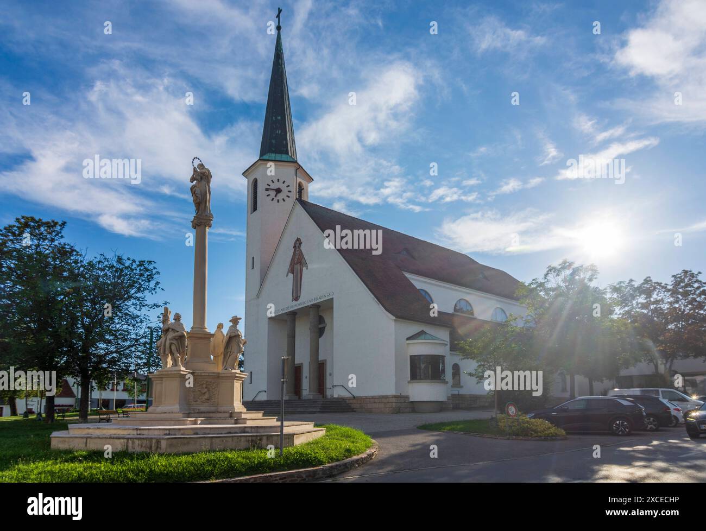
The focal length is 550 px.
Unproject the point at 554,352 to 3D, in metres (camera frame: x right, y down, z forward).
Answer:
(8.94, 3.86, 24.42)

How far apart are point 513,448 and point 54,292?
21597mm

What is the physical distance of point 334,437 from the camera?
47.8 feet

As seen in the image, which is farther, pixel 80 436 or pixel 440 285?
pixel 440 285

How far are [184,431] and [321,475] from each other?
339cm

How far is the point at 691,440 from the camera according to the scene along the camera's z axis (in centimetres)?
1678

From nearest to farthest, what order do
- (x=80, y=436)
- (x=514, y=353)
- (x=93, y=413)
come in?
(x=80, y=436)
(x=514, y=353)
(x=93, y=413)

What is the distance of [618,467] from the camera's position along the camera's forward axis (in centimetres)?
1115

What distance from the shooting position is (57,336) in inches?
1001

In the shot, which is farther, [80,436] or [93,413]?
[93,413]

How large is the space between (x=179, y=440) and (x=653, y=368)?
54.0m

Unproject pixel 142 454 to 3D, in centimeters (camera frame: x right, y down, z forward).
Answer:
(-412, 370, 1076)

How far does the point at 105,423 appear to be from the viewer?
14.6 metres

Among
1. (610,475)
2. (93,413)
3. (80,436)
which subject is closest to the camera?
(610,475)

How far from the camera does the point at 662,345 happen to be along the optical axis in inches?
1708

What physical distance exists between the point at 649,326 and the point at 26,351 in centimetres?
4383

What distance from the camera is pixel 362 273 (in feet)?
111

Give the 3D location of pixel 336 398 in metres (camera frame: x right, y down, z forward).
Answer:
(-1.01, 8.11, 33.53)

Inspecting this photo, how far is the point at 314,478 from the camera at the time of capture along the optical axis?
34.0ft

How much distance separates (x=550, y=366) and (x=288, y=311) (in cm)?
2016

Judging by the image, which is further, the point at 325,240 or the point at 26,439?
the point at 325,240

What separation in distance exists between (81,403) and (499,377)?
20619 mm
